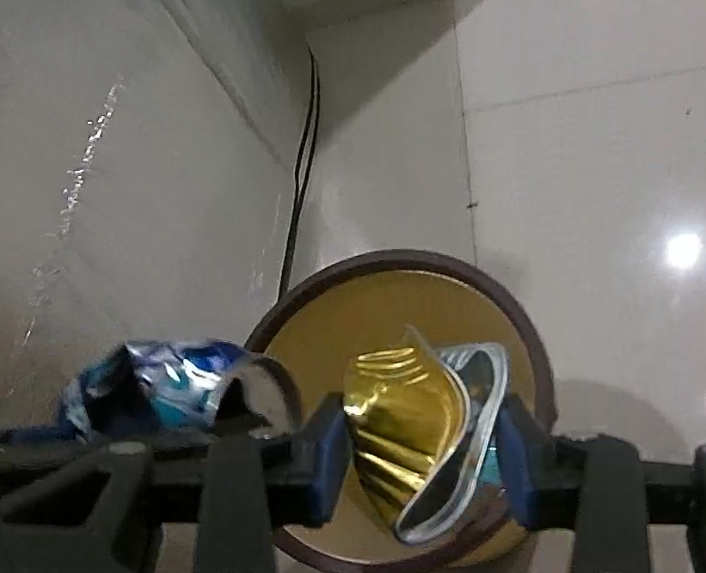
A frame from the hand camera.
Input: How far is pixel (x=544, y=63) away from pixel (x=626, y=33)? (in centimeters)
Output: 14.3 centimeters.
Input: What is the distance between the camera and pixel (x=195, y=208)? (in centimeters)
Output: 68.6 centimeters.
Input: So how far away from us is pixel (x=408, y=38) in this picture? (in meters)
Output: 1.035 meters.
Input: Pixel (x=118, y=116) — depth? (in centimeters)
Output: 57.5 centimeters.
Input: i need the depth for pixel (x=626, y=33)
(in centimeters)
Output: 87.0 centimeters.
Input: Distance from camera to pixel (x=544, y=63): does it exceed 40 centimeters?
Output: Yes.
